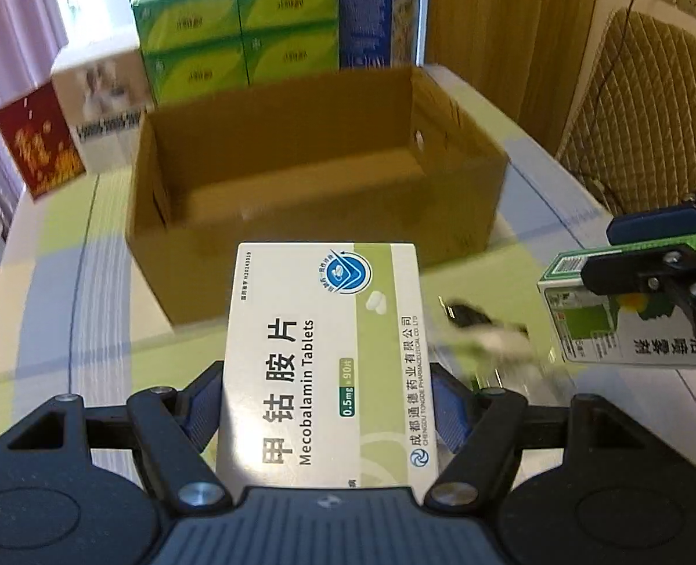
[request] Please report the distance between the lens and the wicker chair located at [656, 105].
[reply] roughly 67.0 cm
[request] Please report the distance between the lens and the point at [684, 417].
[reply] roughly 31.5 cm
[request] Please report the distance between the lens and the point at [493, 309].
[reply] roughly 40.0 cm
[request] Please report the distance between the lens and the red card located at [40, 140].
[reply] roughly 45.7 cm
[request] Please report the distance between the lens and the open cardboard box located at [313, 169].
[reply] roughly 53.6 cm
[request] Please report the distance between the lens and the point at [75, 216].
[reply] roughly 47.9 cm
